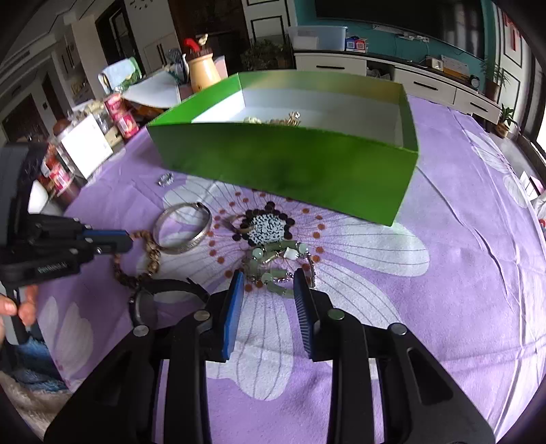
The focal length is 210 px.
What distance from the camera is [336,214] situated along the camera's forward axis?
17.2cm

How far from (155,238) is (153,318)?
0.078 meters

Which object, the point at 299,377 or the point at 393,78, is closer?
the point at 299,377

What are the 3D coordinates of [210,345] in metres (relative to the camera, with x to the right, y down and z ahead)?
(-0.023, 0.047, 0.068)

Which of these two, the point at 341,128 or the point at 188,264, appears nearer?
the point at 188,264

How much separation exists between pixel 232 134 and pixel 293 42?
1792 millimetres

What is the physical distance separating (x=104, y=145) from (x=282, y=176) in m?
0.461

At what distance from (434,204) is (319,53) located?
1.746m

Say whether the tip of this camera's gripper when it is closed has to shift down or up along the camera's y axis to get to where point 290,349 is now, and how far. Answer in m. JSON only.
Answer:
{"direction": "down", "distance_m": 0.043}

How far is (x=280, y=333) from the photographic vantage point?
0.395 ft

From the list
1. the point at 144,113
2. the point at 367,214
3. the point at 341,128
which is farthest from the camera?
the point at 144,113

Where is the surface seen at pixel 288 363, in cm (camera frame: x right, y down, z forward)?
(1.1, 8.6, 10.7)

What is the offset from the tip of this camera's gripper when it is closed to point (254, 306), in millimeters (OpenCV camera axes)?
(-12, 21, 5)

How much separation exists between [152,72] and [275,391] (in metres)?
0.745

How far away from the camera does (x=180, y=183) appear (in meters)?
0.233

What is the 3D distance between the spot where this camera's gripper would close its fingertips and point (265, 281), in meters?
0.009

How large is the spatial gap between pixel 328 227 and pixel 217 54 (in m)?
3.615

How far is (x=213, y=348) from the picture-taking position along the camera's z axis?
6.6 centimetres

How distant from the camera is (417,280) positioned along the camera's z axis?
123 millimetres

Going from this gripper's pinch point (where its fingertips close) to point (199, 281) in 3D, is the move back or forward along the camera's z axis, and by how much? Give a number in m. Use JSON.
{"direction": "forward", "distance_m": 0.022}

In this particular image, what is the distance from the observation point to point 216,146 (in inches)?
7.00

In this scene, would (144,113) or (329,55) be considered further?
(329,55)

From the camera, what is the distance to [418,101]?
1.105ft

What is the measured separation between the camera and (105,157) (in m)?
0.368

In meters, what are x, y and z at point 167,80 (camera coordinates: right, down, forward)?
(-0.269, -0.371, 0.408)

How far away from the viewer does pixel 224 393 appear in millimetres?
97

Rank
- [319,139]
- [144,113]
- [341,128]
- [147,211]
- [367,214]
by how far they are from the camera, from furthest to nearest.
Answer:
[144,113] > [341,128] > [147,211] > [367,214] > [319,139]
